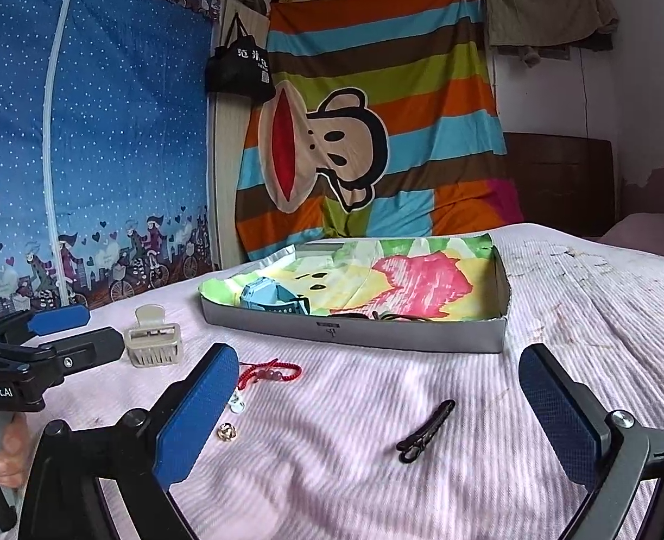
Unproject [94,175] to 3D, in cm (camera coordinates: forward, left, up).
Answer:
(81.9, 75.5, 27.5)

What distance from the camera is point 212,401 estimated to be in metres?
0.093

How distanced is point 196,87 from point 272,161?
0.526 m

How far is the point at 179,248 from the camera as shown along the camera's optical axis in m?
1.187

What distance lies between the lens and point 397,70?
1507 millimetres

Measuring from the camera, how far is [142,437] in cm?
6.5

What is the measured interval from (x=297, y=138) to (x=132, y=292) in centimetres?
103.4

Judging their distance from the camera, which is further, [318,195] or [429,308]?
[318,195]

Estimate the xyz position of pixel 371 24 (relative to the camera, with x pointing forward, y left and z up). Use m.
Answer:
(1.484, -0.174, 1.361)

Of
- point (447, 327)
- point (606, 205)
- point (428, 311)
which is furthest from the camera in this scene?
point (606, 205)

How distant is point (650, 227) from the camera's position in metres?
0.719

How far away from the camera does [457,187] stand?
1.374 m

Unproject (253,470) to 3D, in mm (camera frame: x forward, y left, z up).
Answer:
(187, 56, -131)

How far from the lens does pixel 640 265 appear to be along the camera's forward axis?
0.302 m

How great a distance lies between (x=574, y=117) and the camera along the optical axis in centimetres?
125.3

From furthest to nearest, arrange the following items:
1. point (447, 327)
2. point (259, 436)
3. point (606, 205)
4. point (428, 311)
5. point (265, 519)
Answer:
point (606, 205), point (428, 311), point (447, 327), point (259, 436), point (265, 519)

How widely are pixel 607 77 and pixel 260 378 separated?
6.830 ft

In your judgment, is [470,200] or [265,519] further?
[470,200]

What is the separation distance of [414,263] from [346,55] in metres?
1.579

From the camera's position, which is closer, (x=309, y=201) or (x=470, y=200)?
(x=470, y=200)

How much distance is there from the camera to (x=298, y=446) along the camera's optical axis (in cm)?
20.7

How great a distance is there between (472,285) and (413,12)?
1.792 m

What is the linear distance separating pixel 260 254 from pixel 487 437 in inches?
58.19
